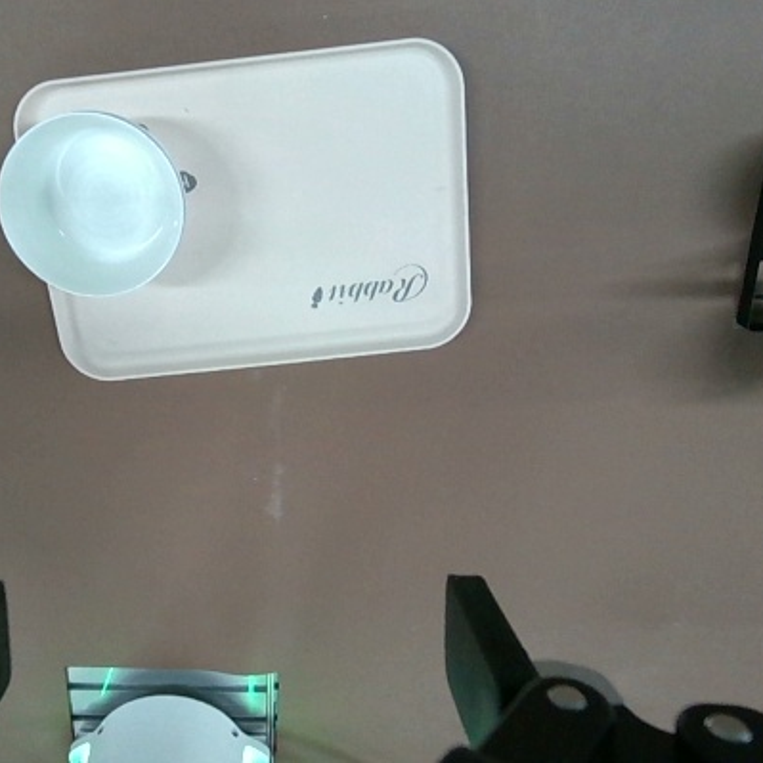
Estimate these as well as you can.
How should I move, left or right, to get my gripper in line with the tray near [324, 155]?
right

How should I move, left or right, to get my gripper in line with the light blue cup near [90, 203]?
left

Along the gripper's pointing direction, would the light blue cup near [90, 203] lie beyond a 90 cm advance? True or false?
false

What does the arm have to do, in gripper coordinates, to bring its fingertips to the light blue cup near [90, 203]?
left: 4.7 in, up: 4.2 in, forward: 14.2 in

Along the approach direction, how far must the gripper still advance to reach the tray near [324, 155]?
approximately 14.5 in

